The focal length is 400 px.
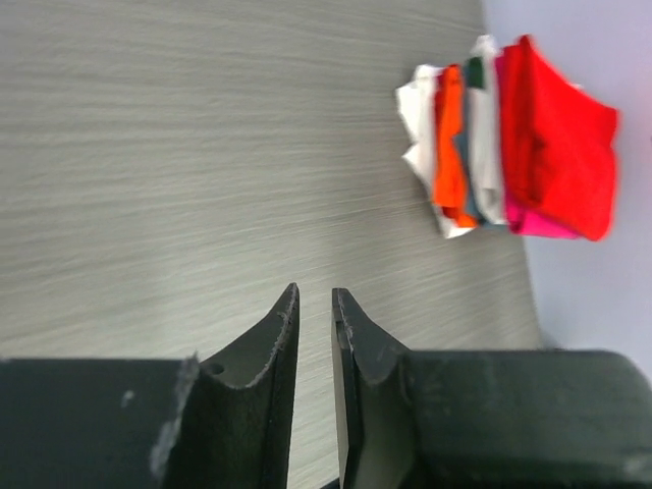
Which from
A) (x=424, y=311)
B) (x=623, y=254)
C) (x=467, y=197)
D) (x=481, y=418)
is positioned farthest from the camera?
(x=623, y=254)

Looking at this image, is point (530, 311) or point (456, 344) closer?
point (456, 344)

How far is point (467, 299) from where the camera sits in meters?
0.580

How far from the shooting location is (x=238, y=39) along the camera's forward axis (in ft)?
1.360

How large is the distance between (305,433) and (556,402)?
42.6 cm

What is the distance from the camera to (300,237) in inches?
17.10

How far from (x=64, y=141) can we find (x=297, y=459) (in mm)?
366

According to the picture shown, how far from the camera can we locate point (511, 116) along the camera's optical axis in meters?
0.445

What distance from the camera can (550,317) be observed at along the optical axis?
2.402 feet

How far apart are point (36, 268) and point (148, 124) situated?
0.495 ft

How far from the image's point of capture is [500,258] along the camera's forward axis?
63.4 cm

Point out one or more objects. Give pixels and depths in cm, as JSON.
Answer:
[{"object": "white shirt", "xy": [420, 112], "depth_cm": 53.0}, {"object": "magenta shirt", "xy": [540, 222], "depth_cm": 44.8}, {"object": "orange shirt", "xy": [449, 143], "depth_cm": 49.7}]

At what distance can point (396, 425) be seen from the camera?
0.147 feet

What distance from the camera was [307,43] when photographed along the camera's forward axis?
463mm

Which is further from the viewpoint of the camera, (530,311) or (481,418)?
(530,311)

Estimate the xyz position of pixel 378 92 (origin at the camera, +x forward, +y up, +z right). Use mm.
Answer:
(519, 201, 67)

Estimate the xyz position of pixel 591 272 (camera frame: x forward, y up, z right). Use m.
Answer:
(0.664, -0.043, 0.444)

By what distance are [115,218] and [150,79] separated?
132 mm
